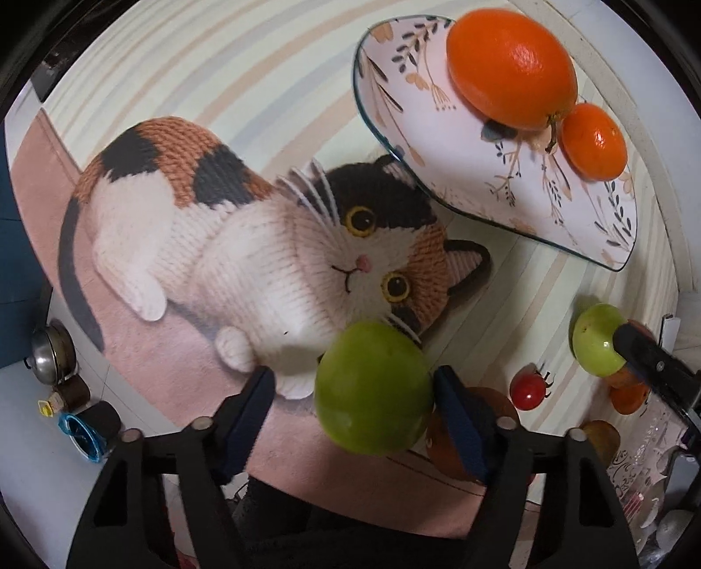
* **farther from lens, the spot at [368, 486] or the green apple at [375, 390]:** spot at [368, 486]
* **farther from lens, the spot at [423, 369] or the spot at [569, 187]:** spot at [569, 187]
* **farther from lens, the spot at [268, 381] or the spot at [559, 238]:** spot at [559, 238]
* **the spot at [579, 345] range from camera (centimeters):** 14.4
* **the spot at [358, 201] distance to camera (centimeters):** 13.2
